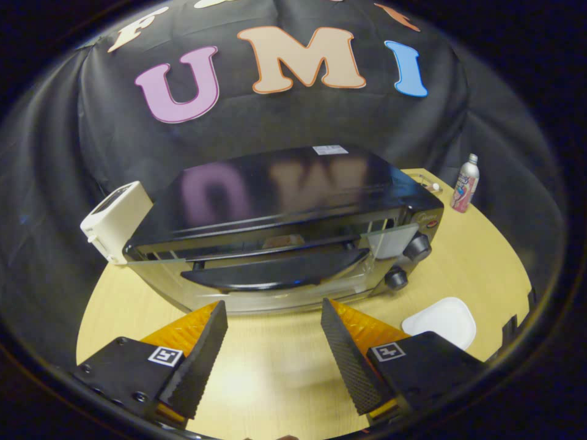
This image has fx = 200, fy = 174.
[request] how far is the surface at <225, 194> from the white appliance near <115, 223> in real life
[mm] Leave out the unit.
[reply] 360
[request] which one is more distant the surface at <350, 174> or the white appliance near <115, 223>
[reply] white appliance near <115, 223>
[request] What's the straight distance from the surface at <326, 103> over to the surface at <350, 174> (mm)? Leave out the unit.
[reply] 452
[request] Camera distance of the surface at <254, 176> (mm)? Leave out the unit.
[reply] 229
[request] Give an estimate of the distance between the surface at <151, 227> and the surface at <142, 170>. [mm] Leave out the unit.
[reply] 620
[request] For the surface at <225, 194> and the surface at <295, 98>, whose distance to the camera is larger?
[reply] surface at <295, 98>
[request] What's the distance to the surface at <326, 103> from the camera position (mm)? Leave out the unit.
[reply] 499
